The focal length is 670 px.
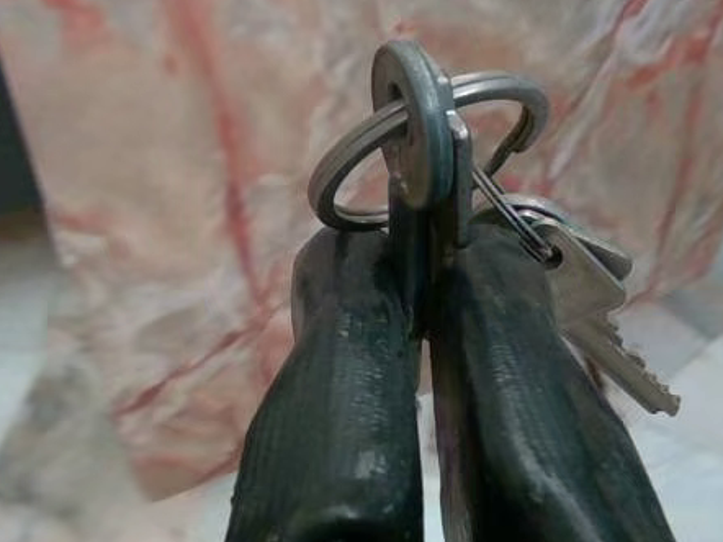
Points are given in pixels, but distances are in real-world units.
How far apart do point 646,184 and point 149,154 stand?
0.61 metres

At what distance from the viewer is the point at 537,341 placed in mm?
68

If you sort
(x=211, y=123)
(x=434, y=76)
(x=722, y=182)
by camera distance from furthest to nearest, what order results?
(x=722, y=182) → (x=211, y=123) → (x=434, y=76)

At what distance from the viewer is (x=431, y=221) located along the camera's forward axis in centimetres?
8.4

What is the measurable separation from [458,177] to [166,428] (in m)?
0.64

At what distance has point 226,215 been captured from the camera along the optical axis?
557 millimetres

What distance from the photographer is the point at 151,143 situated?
49.3 centimetres

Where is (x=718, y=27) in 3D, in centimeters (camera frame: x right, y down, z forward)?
(40.2, -27.5, 72.4)

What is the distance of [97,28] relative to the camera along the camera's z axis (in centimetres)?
43.4

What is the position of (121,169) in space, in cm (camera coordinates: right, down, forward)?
(-18.0, -7.6, 49.4)

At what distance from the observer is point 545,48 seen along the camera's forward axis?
61.9cm

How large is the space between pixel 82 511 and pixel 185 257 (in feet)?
1.79

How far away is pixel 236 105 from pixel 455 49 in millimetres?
203

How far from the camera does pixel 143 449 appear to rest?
0.66 metres

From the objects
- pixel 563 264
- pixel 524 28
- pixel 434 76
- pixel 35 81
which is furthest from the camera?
pixel 524 28

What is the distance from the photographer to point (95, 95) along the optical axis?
0.46 metres

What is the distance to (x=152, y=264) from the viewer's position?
21.69 inches

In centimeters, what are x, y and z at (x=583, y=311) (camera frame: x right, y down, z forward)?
(3.7, 0.7, 11.1)

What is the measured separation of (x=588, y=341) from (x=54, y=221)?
1.515 ft

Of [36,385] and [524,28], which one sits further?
[36,385]

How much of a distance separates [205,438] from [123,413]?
9.9 cm

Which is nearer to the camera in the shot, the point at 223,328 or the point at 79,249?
the point at 79,249

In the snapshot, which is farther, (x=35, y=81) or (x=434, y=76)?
(x=35, y=81)
